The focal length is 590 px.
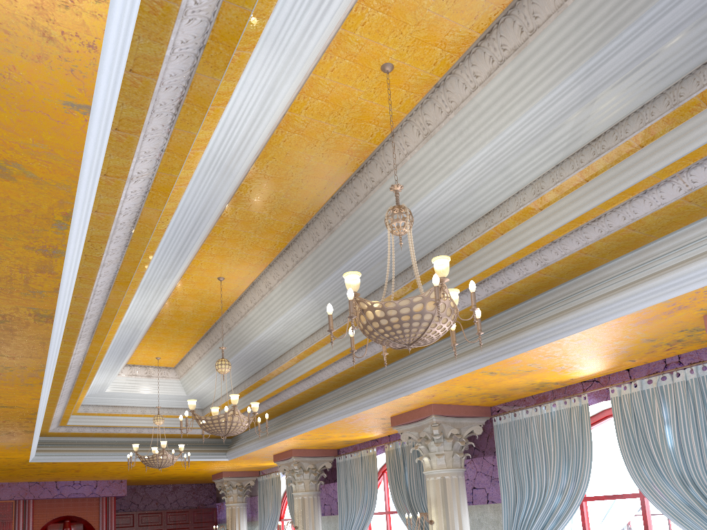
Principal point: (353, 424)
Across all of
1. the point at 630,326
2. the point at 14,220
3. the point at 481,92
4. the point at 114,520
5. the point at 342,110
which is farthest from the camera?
the point at 114,520

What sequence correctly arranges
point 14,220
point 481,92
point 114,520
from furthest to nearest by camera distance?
point 114,520
point 481,92
point 14,220

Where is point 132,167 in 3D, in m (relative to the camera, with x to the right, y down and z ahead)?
(-1.25, -1.44, 3.33)

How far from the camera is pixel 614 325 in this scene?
16.4 feet

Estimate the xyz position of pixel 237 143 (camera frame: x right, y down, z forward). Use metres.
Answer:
(-0.83, -1.99, 4.21)

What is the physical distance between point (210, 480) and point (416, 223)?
15.1 metres

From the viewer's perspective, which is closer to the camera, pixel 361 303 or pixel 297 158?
pixel 361 303

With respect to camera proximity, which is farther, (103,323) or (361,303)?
(103,323)

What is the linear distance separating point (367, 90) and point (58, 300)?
107 inches

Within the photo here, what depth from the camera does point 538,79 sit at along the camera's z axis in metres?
3.89

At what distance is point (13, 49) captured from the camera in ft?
5.87

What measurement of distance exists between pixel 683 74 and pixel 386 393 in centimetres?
469

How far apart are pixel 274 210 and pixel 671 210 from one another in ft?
12.0

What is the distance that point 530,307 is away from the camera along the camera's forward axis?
5883mm

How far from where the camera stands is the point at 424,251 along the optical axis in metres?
5.76

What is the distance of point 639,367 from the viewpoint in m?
6.56

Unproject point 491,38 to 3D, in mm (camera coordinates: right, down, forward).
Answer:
(920, -2577, 3950)

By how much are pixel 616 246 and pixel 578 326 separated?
71 cm

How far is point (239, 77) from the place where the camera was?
3131mm

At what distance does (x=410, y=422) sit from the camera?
340 inches

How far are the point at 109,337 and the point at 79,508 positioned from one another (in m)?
11.0

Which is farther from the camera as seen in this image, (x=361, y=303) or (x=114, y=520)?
(x=114, y=520)

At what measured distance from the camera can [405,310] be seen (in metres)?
3.63
